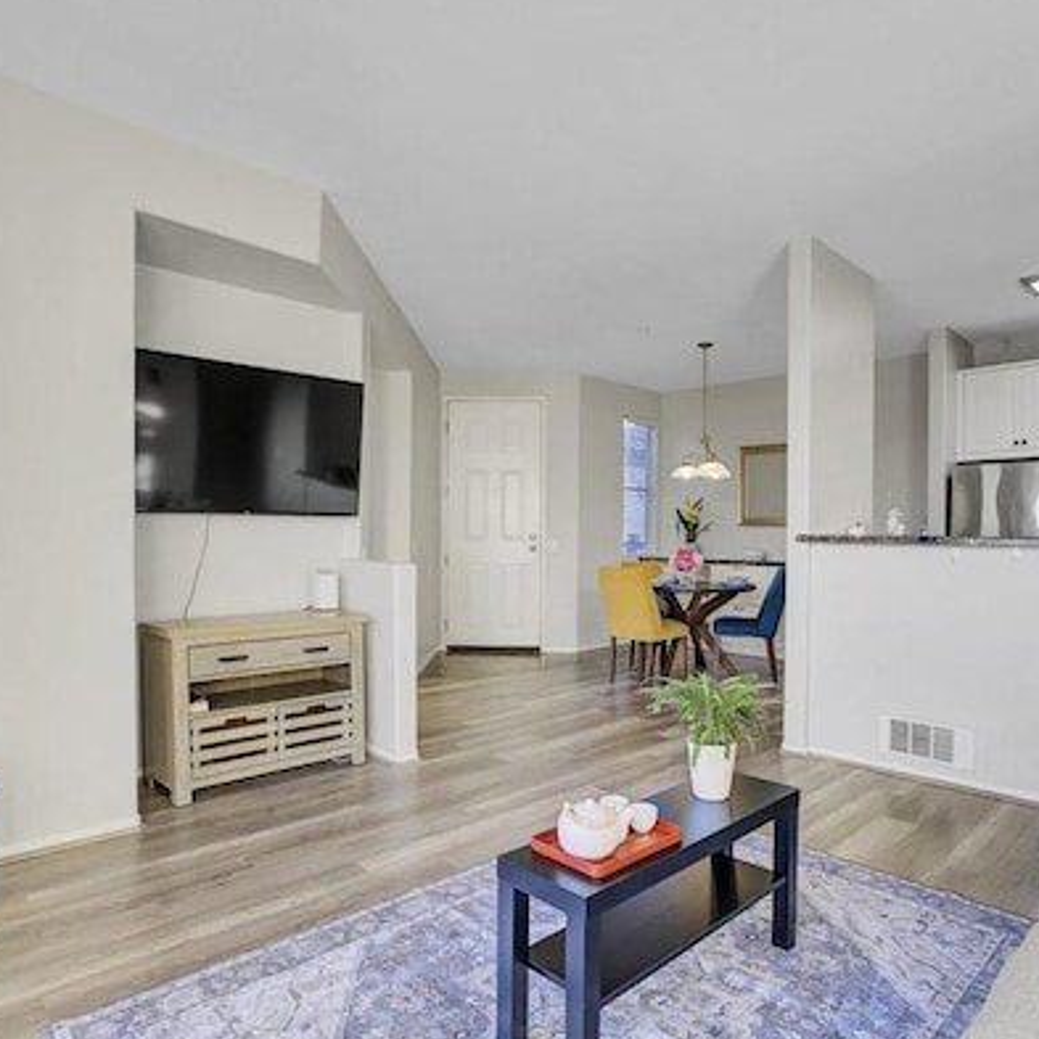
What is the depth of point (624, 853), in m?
1.646
